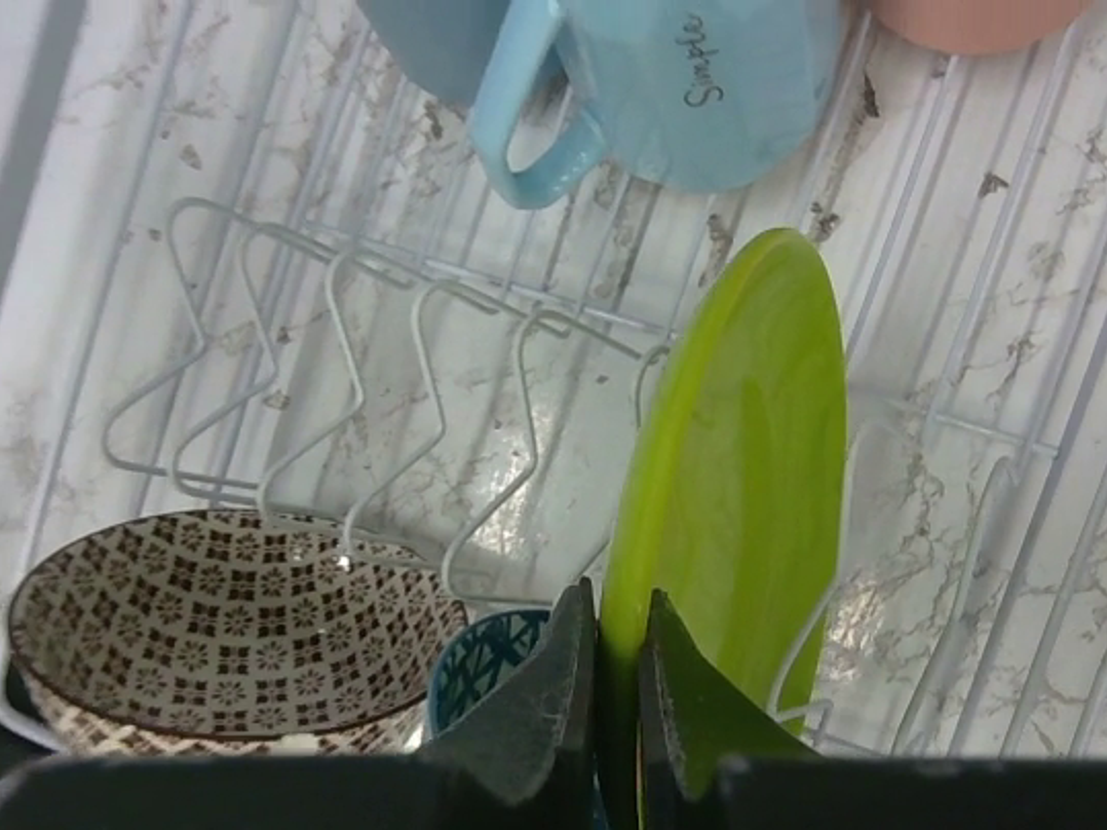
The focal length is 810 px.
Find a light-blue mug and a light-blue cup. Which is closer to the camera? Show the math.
Light-blue mug: at (701, 93), depth ≈ 19.6 cm
Light-blue cup: at (440, 42), depth ≈ 23.9 cm
Depths: 19.6 < 23.9
Closer to the camera: light-blue mug
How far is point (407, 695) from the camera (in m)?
0.250
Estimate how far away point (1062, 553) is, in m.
0.270
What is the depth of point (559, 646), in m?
0.111
